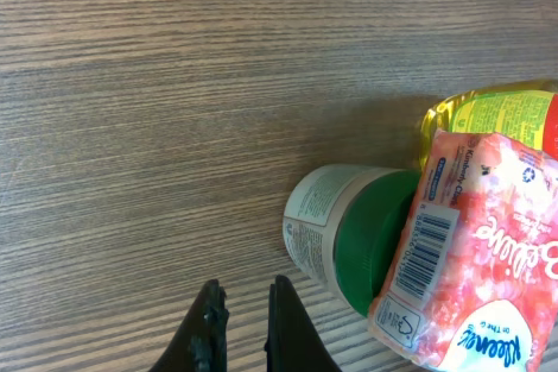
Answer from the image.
(1) How much more forward travel do the fingers need to be level with the green lid located at (343, 234)?
A) 3.0 cm B) 1.6 cm C) 5.4 cm
Solution: C
(2) Tell me whether the green lid located at (343, 234) is left or right of the end effector.
A) left B) right
Solution: B
(3) To center the yellow red bottle located at (533, 117) on the gripper's axis, what sideways and vertical motion is required?
A) right: 13.1 cm, up: 1.5 cm B) left: 13.1 cm, up: 1.5 cm
Solution: A
(4) The soft pink plastic tissue pack located at (498, 251), left or right of the fingertips, and how much?
A) right: 7.8 cm B) left: 7.8 cm
Solution: A
